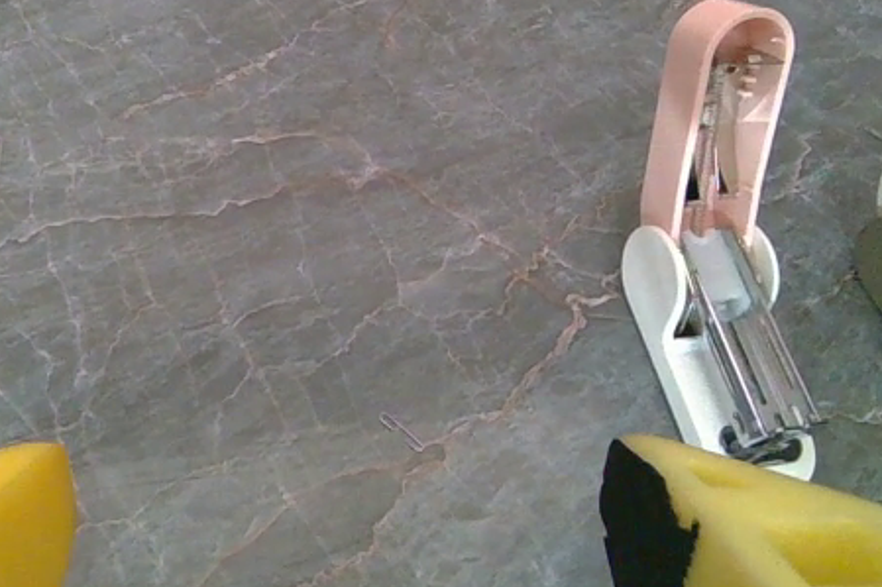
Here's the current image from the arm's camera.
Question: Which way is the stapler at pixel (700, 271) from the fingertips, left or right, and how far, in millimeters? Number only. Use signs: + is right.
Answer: +87

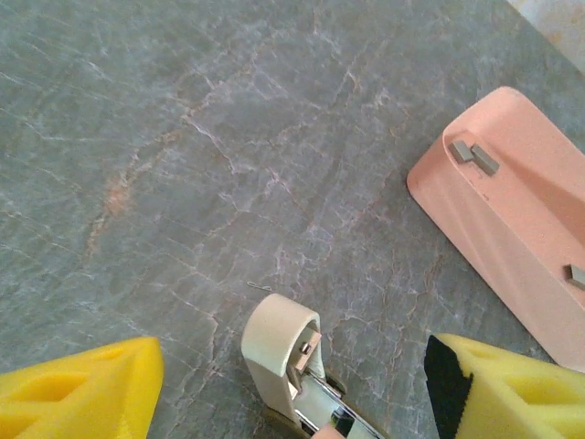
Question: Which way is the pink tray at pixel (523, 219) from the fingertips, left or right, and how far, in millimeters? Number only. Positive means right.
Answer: +179

